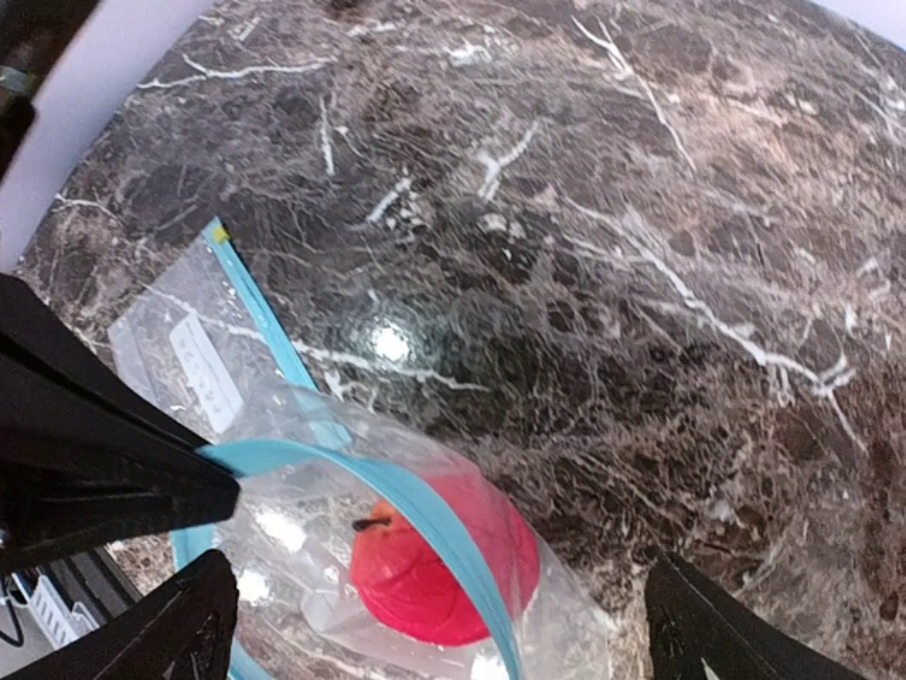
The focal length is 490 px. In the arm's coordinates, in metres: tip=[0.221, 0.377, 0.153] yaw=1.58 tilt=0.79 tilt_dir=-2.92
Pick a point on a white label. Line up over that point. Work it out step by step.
White label: at (218, 395)
Spot straight below the gripper: (503, 534)
Gap right in the image ≈ -0.176 m
Gap up in the image ≈ 0.078 m
Image right, in the arm's axes = (cos(yaw), sin(yaw)) = (cos(1.58), sin(1.58)) = (-0.009, 1.000)
Image up, in the arm's axes = (-sin(yaw), cos(yaw)) = (-1.000, -0.009)
Move = gap right * image right + gap up * image up = -0.176 * (-0.009, 1.000) + 0.078 * (-1.000, -0.009) = (-0.076, -0.177) m
Target = tip + move = (0.221, 0.377) + (-0.076, -0.177) = (0.145, 0.200) m
Distance to move = sqrt((-0.076)^2 + (-0.177)^2) = 0.193 m
Already lined up (within 0.02 m)? 0.193 >= 0.02, so no
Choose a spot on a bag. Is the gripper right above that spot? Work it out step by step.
Bag: at (394, 622)
Spot straight below the gripper: (503, 534)
Gap right in the image ≈ -0.029 m
Gap up in the image ≈ -0.025 m
Image right, in the arm's axes = (cos(yaw), sin(yaw)) = (cos(1.58), sin(1.58)) = (-0.009, 1.000)
Image up, in the arm's axes = (-sin(yaw), cos(yaw)) = (-1.000, -0.009)
Move = gap right * image right + gap up * image up = -0.029 * (-0.009, 1.000) + (-0.025) * (-1.000, -0.009) = (0.025, -0.029) m
Target = tip + move = (0.221, 0.377) + (0.025, -0.029) = (0.246, 0.348) m
Distance to move = sqrt(0.025^2 + (-0.029)^2) = 0.038 m
Lined up (within 0.02 m)? 0.038 >= 0.02, so no
